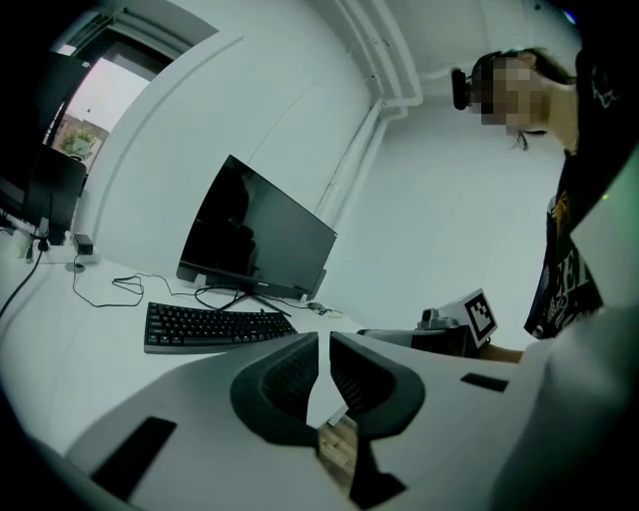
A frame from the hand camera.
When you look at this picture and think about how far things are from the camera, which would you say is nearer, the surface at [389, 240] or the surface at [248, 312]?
The surface at [248, 312]

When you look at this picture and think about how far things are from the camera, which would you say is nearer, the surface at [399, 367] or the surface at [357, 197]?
The surface at [399, 367]

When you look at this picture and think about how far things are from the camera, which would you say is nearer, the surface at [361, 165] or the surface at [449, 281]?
The surface at [449, 281]

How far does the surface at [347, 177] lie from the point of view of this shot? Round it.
113 centimetres

